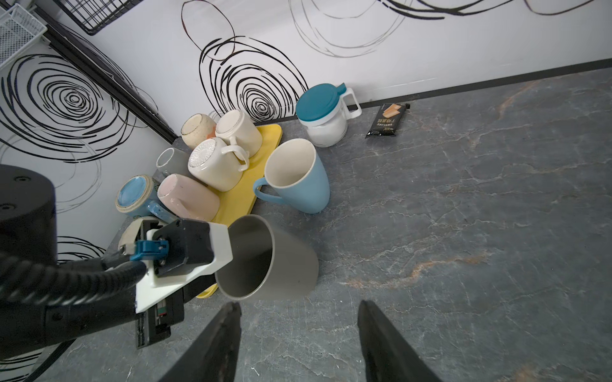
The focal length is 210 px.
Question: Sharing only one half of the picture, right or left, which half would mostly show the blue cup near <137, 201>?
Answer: Left.

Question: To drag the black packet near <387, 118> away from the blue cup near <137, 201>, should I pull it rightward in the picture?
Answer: Yes.

